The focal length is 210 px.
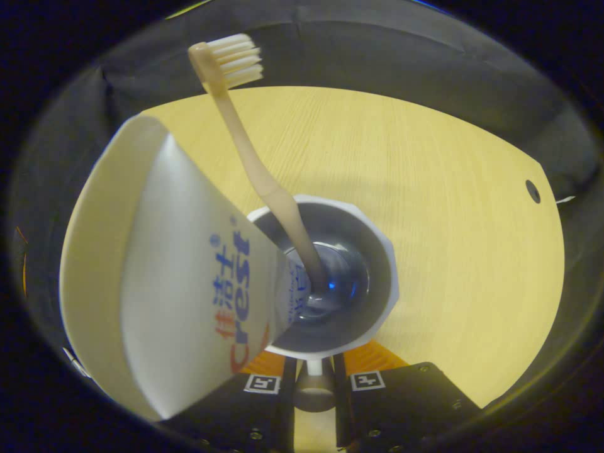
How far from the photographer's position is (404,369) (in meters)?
0.065

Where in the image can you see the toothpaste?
(185, 283)

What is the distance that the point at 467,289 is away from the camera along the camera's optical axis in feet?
0.555

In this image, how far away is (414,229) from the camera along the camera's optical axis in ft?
0.665

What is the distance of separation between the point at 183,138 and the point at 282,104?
7.48 inches

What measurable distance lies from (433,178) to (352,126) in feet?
0.479

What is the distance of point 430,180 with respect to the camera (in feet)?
0.727

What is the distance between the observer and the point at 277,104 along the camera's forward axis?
300mm

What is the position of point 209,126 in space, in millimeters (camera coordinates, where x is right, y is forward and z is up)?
(-165, 292, 202)

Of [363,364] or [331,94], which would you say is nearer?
[363,364]

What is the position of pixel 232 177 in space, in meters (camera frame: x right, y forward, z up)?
(-0.091, 0.248, 0.072)

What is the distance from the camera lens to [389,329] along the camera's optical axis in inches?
6.65

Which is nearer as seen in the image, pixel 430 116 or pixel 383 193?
pixel 383 193

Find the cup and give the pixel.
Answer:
(377, 302)

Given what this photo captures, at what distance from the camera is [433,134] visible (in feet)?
0.827

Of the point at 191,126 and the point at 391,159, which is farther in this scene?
the point at 191,126

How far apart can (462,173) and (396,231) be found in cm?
16.7

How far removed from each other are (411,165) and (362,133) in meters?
0.088

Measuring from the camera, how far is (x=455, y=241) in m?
0.191

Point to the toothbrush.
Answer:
(260,170)
